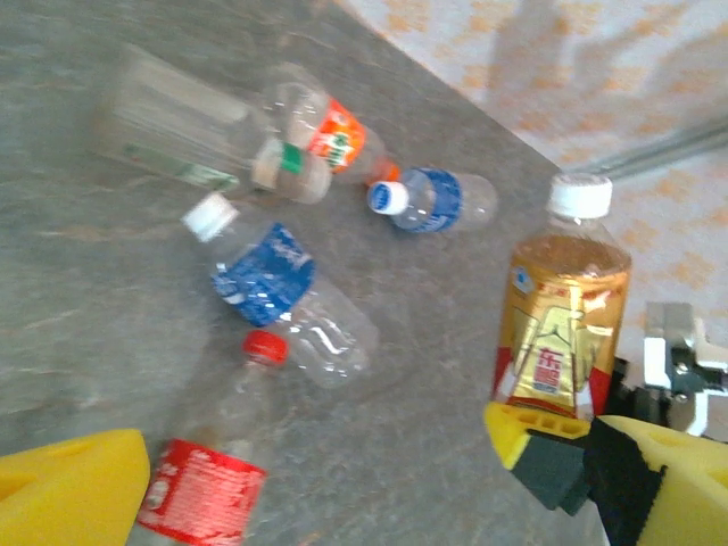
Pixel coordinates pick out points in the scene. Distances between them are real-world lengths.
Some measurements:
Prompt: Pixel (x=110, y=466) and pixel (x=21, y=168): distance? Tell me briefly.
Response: It's about 25.1cm.

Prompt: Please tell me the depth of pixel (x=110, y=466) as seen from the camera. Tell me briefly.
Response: It's roughly 8.3cm from the lens.

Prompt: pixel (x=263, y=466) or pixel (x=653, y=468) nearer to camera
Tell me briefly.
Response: Closer: pixel (x=653, y=468)

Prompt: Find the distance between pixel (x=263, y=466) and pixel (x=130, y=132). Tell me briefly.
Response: About 24.2cm, straight-line.

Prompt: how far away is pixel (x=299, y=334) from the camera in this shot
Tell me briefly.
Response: 30.6cm.

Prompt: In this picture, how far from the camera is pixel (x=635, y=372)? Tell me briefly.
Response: Somewhere near 29.7cm.

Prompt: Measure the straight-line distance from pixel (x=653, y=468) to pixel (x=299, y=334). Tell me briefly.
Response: Just about 25.0cm.

